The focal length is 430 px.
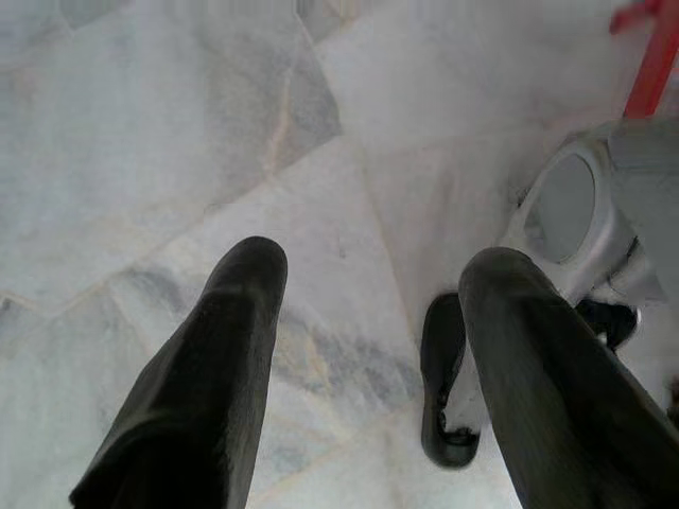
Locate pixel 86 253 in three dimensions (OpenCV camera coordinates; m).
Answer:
(-0.337, 0.000, 0.562)

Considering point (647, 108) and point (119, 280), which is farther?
point (119, 280)

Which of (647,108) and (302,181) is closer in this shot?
(647,108)

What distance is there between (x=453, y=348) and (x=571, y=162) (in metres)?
0.285

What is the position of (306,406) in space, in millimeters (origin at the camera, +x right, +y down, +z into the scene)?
(-45, 190, 533)

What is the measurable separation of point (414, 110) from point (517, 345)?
542mm

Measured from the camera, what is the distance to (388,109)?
0.572 metres

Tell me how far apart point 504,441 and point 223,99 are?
0.591m

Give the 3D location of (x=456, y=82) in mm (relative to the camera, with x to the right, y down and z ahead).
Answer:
(153, -230, 576)

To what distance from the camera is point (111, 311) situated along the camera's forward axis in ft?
1.813

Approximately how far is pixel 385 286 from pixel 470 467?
0.242 m

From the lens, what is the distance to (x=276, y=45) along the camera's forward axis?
1.934 ft

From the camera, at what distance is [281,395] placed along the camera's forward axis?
1.755ft

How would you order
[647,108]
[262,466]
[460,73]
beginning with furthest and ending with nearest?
[460,73] → [262,466] → [647,108]

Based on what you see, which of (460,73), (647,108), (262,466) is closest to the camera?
(647,108)

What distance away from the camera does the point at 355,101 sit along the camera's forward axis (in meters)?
0.575

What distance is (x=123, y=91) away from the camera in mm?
589

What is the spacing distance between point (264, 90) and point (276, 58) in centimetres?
4.9

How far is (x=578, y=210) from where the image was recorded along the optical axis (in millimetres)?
245

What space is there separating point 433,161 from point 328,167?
0.137 m

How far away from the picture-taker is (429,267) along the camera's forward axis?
549mm

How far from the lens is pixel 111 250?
562 mm
